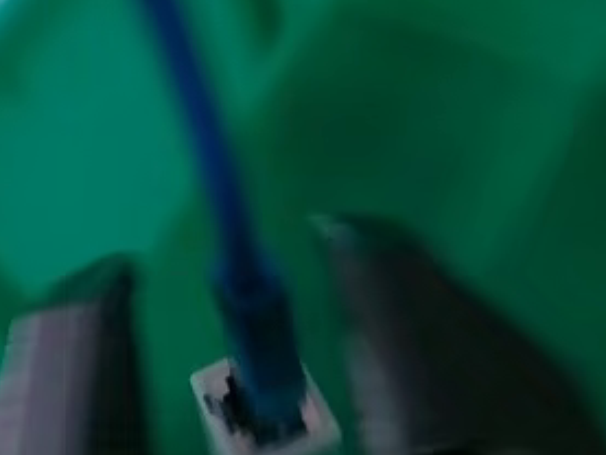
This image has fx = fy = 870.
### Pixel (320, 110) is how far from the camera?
about 234 mm

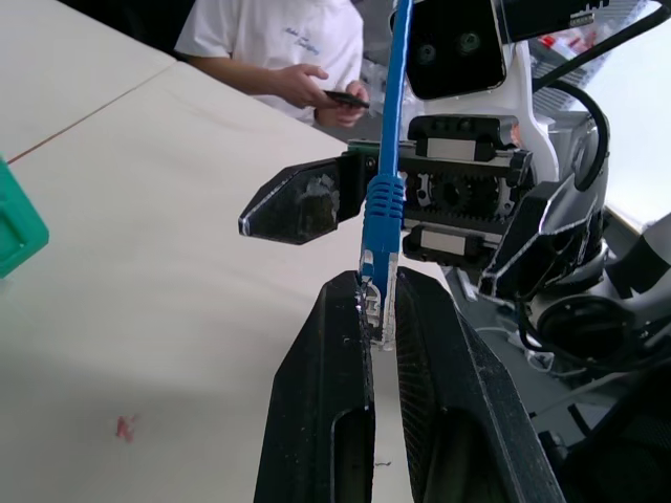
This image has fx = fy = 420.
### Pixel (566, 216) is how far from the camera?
about 138 mm

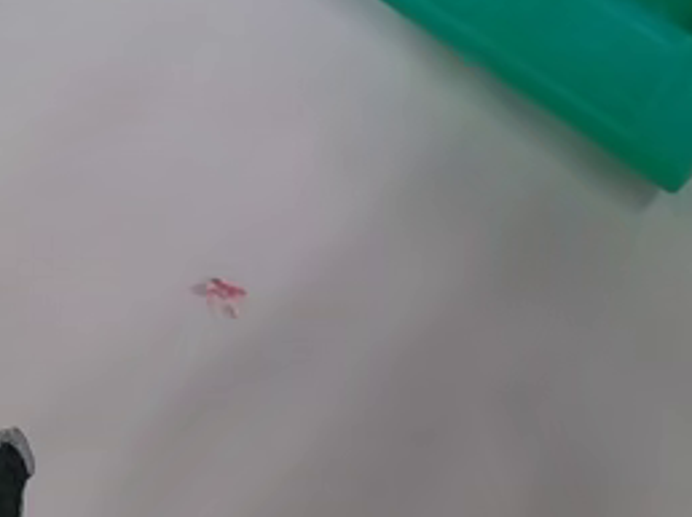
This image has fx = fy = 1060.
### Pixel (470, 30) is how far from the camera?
about 243 mm

